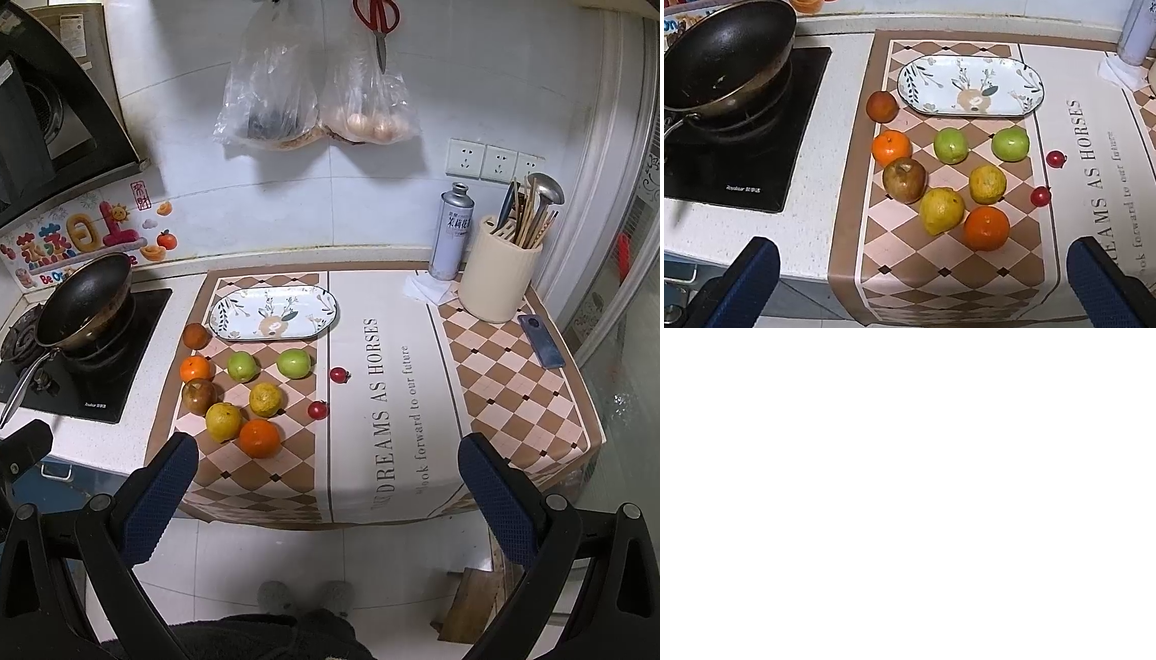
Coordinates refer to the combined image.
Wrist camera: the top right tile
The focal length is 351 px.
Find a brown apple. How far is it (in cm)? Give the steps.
Location: (904, 179)
Opposite edges: (889, 196), (921, 164)
Size in pixels = √((921 − 889)² + (196 − 164)²) = 45 px
True size ≈ 6.6 cm
Distance from the camera = focal length × true size / size in pixels = 351 × 6.6 / 45 = 51.5 cm
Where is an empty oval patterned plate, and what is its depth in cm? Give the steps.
Location: (970, 86)
Opposite edges: (896, 84), (1044, 88)
Size in pixels = √((1044 − 896)² + (88 − 84)²) = 148 px
True size ≈ 28.6 cm
Distance from the camera = focal length × true size / size in pixels = 351 × 28.6 / 148 = 67.8 cm
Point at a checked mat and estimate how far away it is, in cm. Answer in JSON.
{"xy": [896, 279], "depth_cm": 46.1}
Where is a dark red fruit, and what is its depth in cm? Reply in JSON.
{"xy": [882, 105], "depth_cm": 60.4}
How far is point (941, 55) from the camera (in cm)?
70.7
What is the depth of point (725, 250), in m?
0.48
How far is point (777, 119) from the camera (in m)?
0.64
